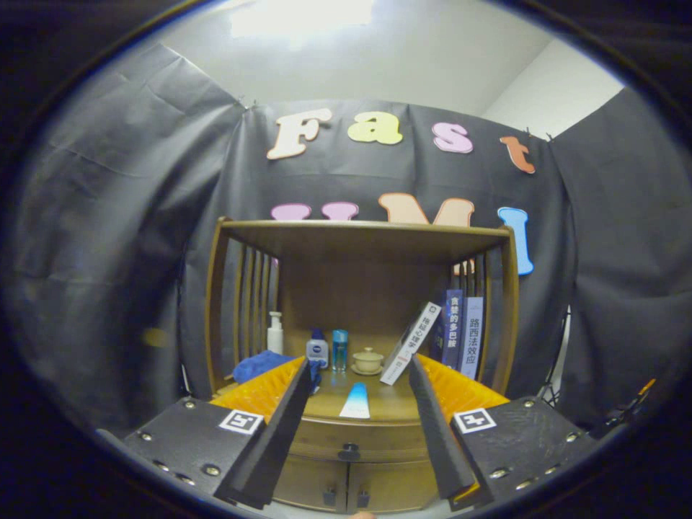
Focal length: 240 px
Verify: the blue cloth at <261, 364> has smaller depth from the camera than the small cream lidded cup at <367, 360>. Return JSON.
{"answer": true}
Say the depth of the brown wooden cabinet at <363, 245>. Use centimetres. A rough figure will do. Return JSON.
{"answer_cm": 51}
Which is closer: the white-and-blue tapered tube at <355, 401>, the closed wooden drawer at <360, 436>? Return JSON.
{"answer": "closed wooden drawer"}
